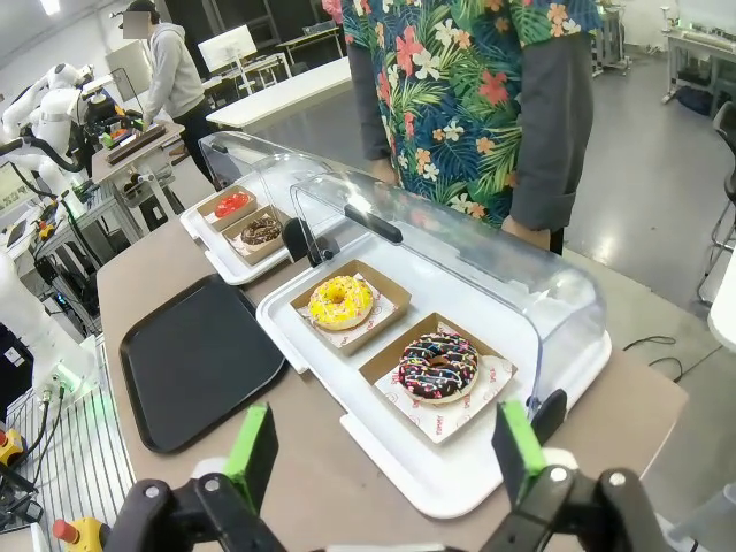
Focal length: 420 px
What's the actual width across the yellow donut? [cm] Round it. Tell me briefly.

9 cm

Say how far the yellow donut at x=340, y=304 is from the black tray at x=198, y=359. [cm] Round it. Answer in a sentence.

It comes to 26 cm.

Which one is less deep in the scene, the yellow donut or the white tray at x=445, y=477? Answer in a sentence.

I'd say the white tray.

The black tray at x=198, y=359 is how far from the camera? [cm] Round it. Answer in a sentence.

The camera is 64 cm from the black tray at x=198, y=359.

